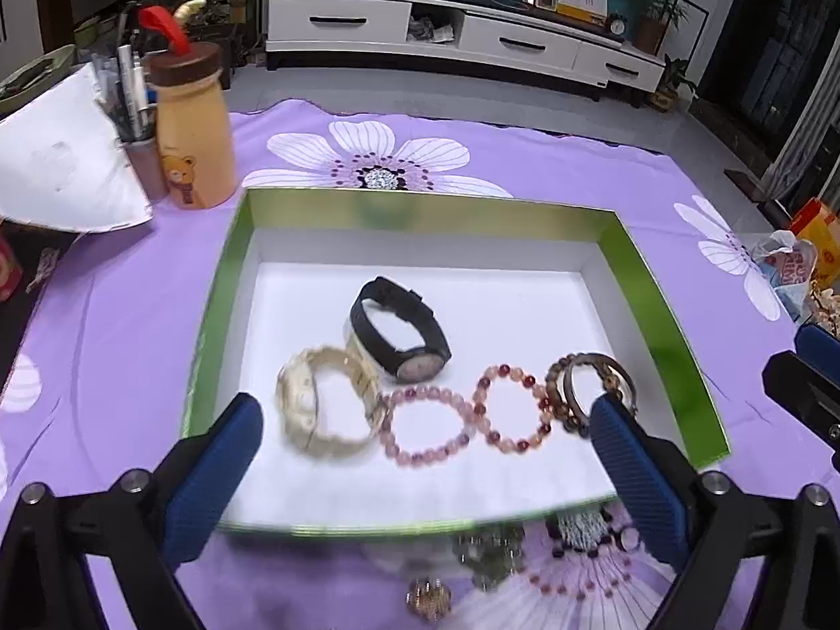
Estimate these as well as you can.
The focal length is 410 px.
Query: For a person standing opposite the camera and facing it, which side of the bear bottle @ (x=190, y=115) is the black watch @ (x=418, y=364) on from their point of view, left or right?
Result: left
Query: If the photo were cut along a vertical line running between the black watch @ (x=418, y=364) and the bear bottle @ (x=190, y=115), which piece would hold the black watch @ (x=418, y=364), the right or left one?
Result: right
